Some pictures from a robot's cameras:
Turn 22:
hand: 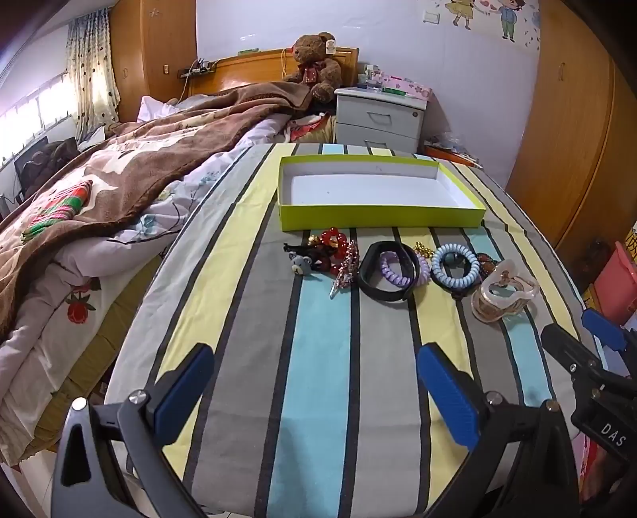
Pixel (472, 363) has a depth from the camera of 16.5 cm.
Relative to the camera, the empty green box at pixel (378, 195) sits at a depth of 32.7 cm.
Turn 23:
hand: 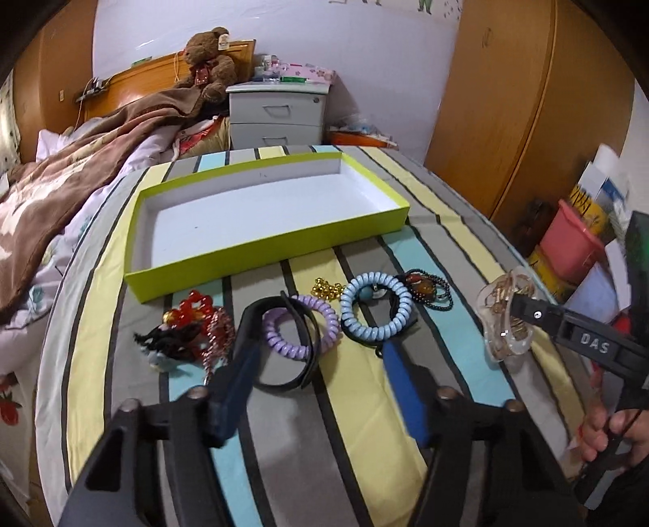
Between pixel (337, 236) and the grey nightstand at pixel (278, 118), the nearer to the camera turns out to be pixel (337, 236).
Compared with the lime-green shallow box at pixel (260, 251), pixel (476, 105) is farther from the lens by 47.3 cm.
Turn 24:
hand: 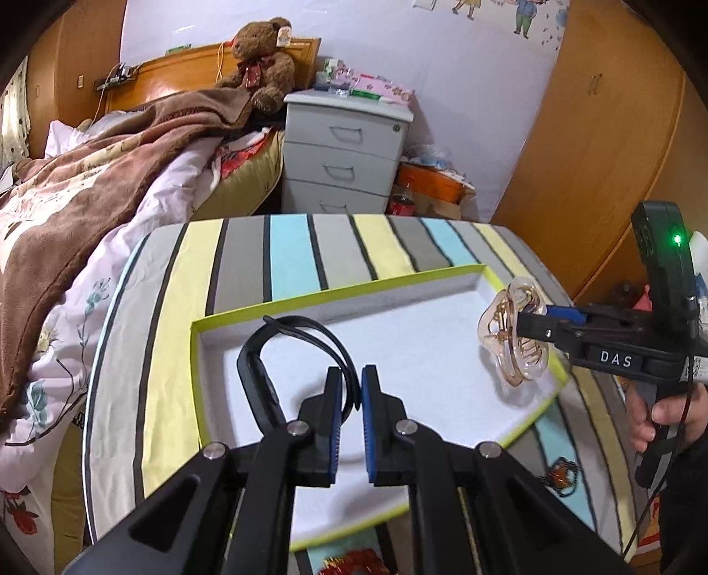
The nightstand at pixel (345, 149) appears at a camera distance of 77.4 cm.
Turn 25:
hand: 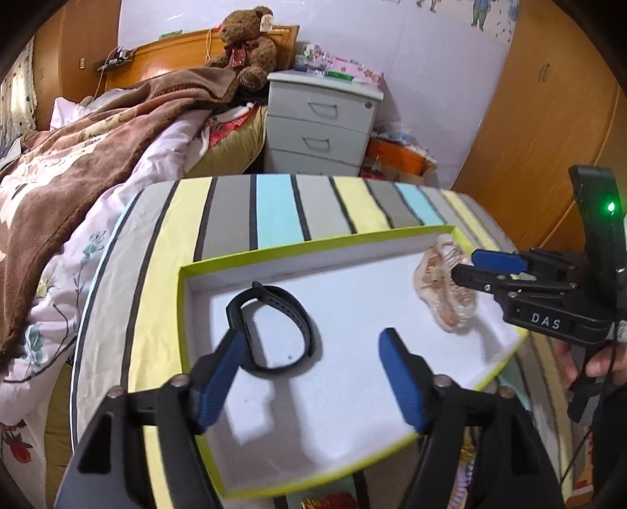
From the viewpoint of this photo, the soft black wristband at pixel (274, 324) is 16.9 cm away.
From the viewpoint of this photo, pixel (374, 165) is 96.8 cm away.
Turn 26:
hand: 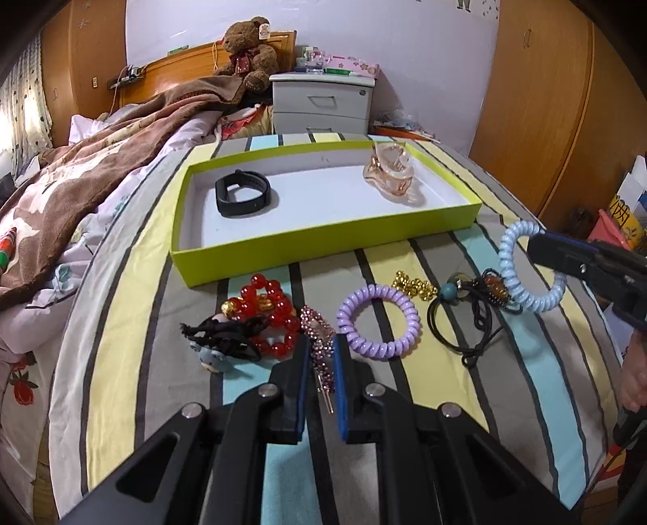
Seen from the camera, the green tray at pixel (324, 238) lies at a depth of 17.1 cm.
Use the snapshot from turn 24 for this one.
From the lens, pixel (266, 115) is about 74.5 cm away.
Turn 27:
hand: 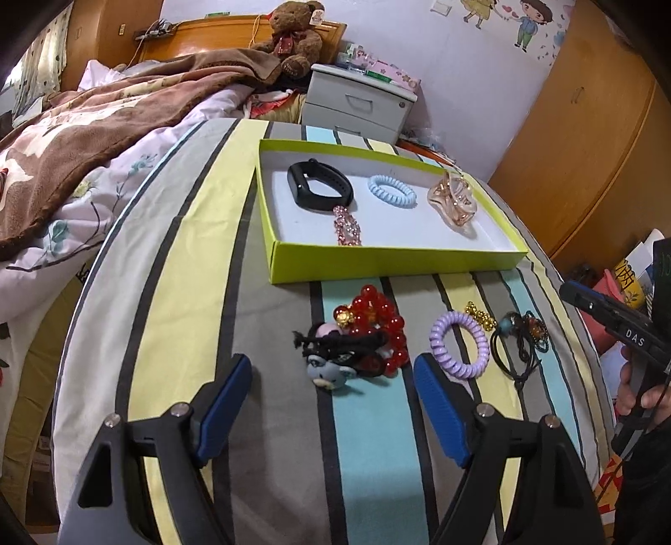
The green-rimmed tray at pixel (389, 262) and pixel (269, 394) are 11.1 cm apart.
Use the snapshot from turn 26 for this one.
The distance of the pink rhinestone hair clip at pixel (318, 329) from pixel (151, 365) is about 10.9 cm.
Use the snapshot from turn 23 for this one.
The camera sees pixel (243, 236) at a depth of 23.2 cm.
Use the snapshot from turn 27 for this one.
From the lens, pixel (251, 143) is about 26.9 cm away.
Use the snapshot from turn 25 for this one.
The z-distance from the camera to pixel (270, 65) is 71.5 cm.
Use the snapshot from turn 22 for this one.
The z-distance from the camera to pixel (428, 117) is 110.1 cm.
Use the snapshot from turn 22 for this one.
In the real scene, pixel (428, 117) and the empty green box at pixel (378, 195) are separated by 125.1 cm, point to point.
